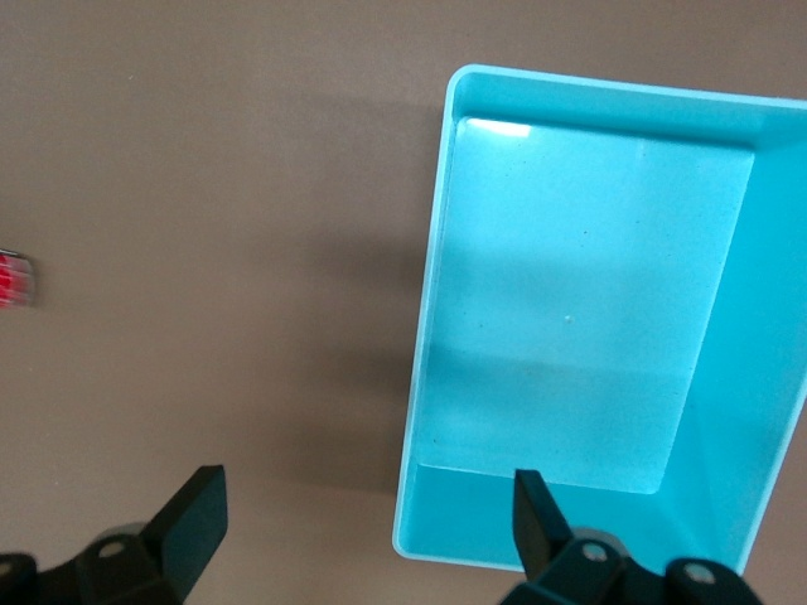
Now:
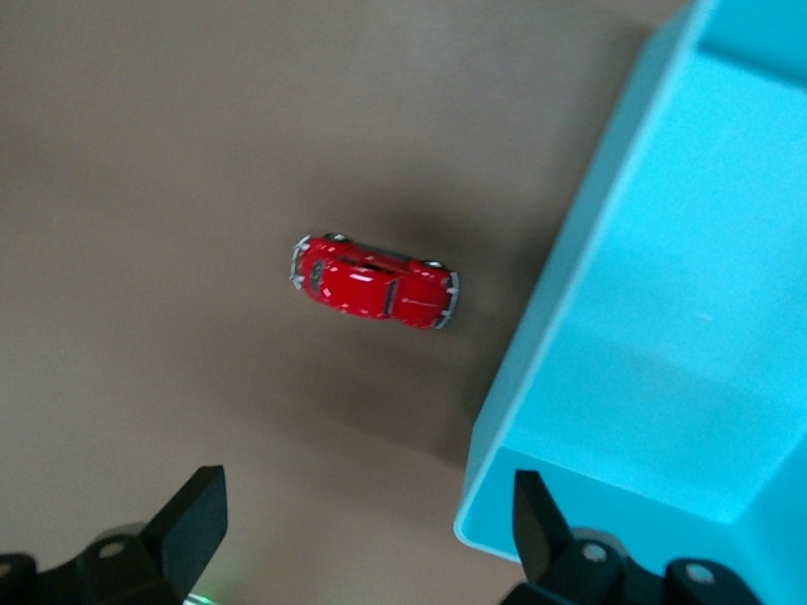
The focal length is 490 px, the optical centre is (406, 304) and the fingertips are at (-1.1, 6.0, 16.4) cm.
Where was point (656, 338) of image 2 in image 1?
[535, 344]
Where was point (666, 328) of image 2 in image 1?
[540, 333]
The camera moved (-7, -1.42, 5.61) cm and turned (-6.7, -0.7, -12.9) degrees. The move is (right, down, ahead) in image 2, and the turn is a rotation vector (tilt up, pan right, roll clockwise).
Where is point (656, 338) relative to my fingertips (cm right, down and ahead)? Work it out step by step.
Same point in image 1: (535, 344)
Lens distortion: small
Without the rotation = (535, 344) rotated by (6.7, 0.7, 12.9) degrees = (535, 315)
Parallax in x = 535 - 656 = -121 px
Pixels from centre = 535 - 406 = 129 px
Depth = (focal length · move right - pixels from centre · move ahead) / parallax = (490 · (-7) - 129 · 5.61) / (-121) = (-3430 - 723.69) / (-121) = -4153.69 / (-121) = 34.3 cm
Right of the camera = (x - centre x) · depth / focal length = (656 - 406) · 34.3 / 490 = 17.5 cm
Down from the camera = (y - centre y) · depth / focal length = (338 - 304) · 34.3 / 490 = 2.4 cm
Offset = (right, down, depth) - fingertips = (17.5, 2.4, 34.3) - (-1.1, 6.0, 16.4) = (18.6, -3.6, 17.9) cm
Between the fingers? no
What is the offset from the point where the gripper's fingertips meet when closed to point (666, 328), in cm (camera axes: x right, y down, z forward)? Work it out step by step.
Same point in image 1: (540, 333)
Lens distortion: small
Without the rotation = (540, 333) rotated by (6.7, 0.7, 12.9) degrees = (542, 306)
Parallax in x = 542 - 666 = -124 px
Pixels from centre = 542 - 406 = 136 px
Depth = (focal length · move right - pixels from centre · move ahead) / parallax = (490 · (-7) - 136 · 5.61) / (-124) = (-3430 - 762.96) / (-124) = -4192.96 / (-124) = 33.8 cm
Right of the camera ≈ 18.1 cm
Down from the camera ≈ 1.7 cm
Offset = (right, down, depth) - fingertips = (18.1, 1.7, 33.8) - (-1.1, 6.0, 16.4) = (19.2, -4.3, 17.4) cm
Between the fingers? no
